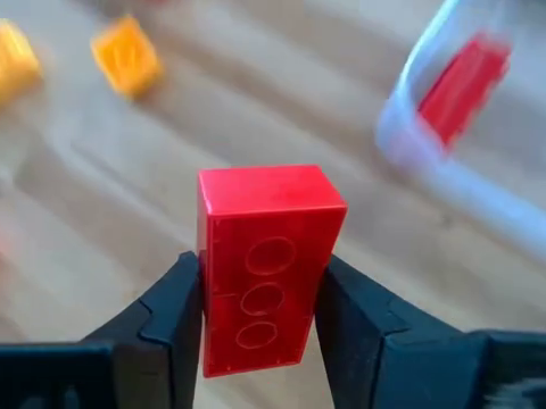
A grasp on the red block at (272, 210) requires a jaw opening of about 2.9 cm.
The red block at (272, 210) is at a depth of 7.8 cm.
